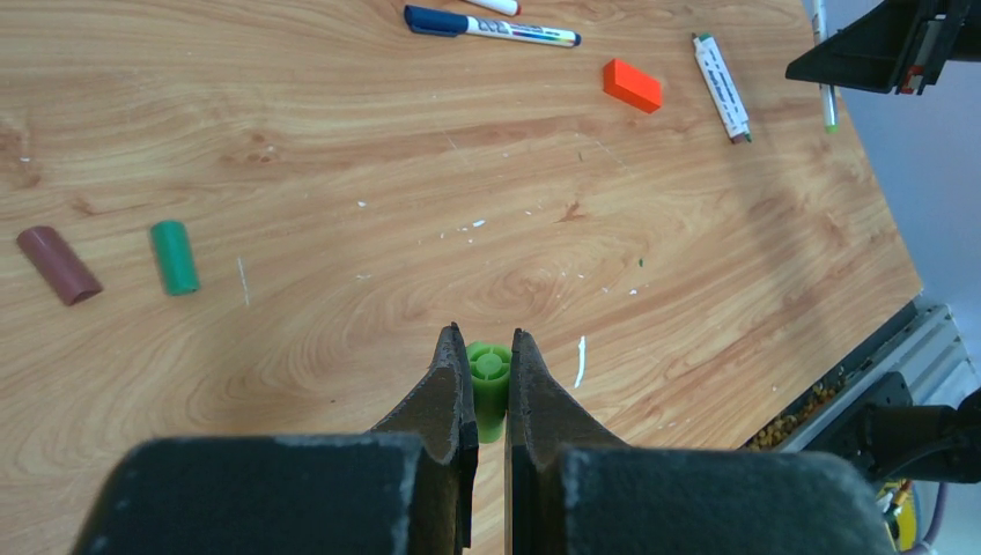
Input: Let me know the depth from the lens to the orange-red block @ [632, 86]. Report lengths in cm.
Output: Approximately 38.7 cm
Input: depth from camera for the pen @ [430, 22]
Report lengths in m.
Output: Approximately 0.308 m
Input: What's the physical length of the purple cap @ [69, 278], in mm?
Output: Approximately 32 mm
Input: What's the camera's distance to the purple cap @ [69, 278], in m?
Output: Approximately 0.189 m
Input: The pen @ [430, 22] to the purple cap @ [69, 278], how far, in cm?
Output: Approximately 23.3 cm
